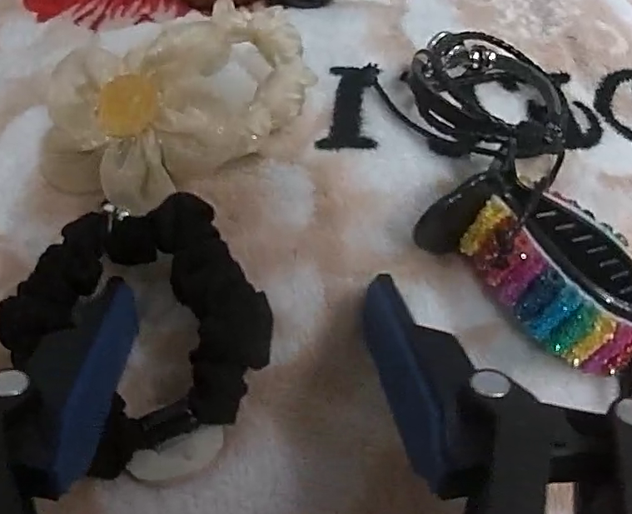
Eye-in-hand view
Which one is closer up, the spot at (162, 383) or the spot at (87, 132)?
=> spot at (162, 383)
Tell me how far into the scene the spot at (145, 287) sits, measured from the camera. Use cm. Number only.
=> 12.3
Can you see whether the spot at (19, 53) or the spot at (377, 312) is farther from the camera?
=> spot at (19, 53)
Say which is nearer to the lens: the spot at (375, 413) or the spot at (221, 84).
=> spot at (375, 413)
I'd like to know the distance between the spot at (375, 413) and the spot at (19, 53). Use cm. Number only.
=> 18.3
